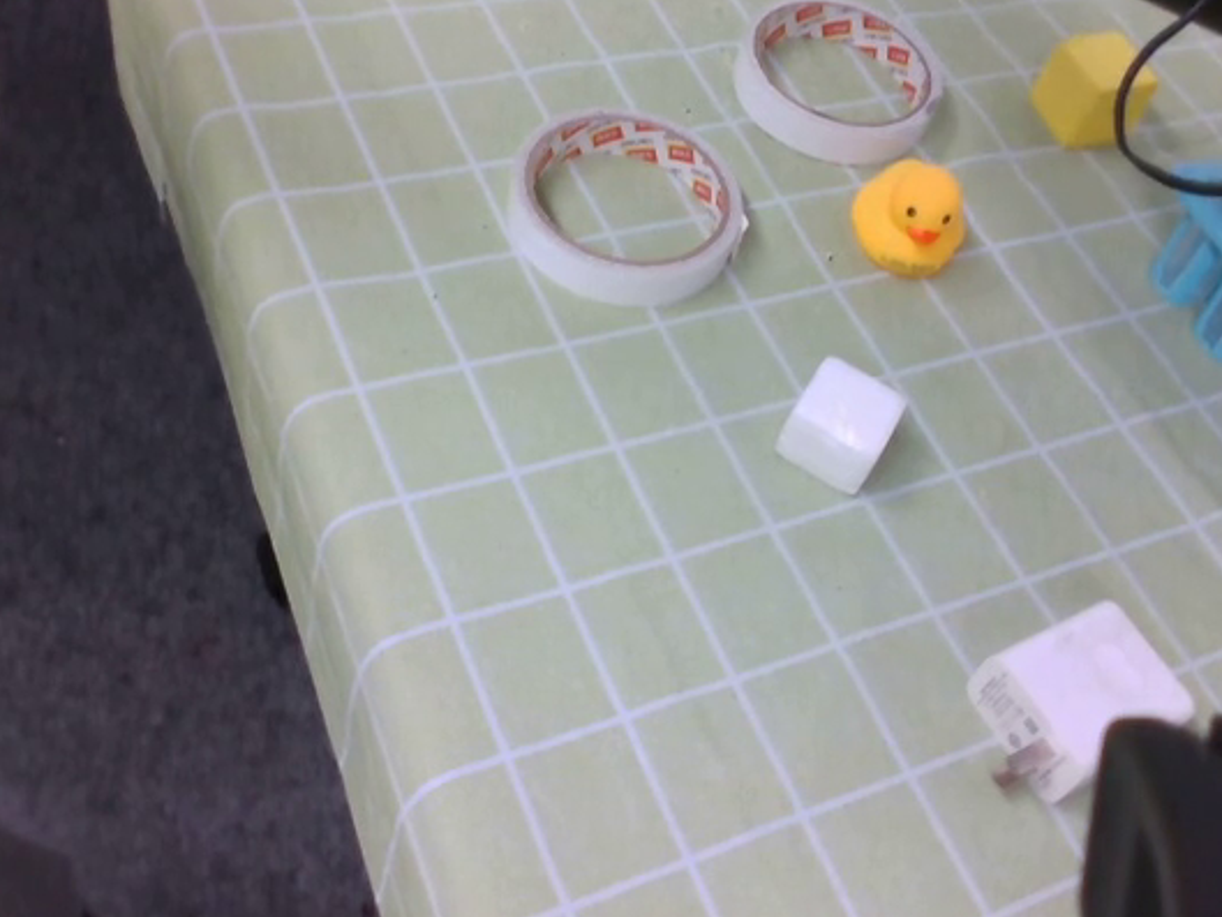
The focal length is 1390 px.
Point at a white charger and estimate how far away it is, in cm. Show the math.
Position in the image: (1082, 694)
Edges: (1000, 745), (1153, 649)
Apparent size = √((1153 - 1000)² + (745 - 649)²) = 181 px
Physical size ≈ 6.1 cm
Depth = focal length · physical size / apparent size = 1390 · 6.1 / 181 = 46.8 cm
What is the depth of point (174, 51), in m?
0.59
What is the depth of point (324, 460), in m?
0.48
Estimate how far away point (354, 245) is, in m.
0.54
